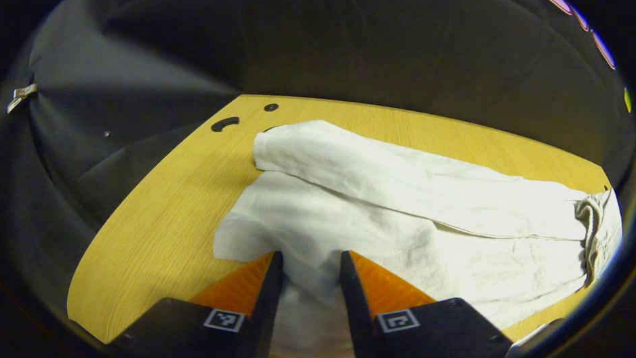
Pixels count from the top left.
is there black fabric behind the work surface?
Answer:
yes, dark fabric covers the area behind it.
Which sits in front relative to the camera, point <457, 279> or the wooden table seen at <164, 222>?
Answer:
point <457, 279>
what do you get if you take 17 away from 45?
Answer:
you get 28.
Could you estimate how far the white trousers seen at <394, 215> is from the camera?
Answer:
16.2 centimetres
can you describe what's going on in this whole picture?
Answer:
a two-fingered gripper with orange pads is reaching over a light wood tabletop, where a pale garment that looks like trousers is laid out. dark fabric hangs around the back and left side of the scene.
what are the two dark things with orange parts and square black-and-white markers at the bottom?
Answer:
they're the fingers of the gripper.
